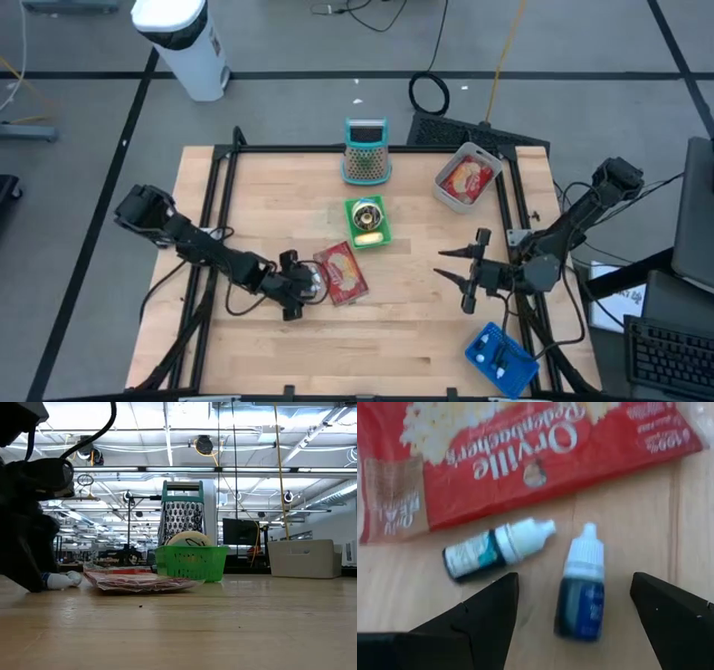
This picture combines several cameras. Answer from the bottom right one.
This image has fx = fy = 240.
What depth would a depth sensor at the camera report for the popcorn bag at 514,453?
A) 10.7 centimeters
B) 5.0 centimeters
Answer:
A
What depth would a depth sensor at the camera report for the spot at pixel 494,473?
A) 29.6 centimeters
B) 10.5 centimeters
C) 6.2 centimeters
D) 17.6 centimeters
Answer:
B
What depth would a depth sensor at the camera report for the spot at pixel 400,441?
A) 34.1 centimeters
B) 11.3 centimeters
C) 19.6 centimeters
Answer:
B
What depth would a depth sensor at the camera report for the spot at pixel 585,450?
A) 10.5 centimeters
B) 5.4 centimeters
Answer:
A
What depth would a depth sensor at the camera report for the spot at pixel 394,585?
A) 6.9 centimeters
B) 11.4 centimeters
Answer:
B
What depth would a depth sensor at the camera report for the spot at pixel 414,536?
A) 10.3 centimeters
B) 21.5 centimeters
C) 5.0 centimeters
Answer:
A
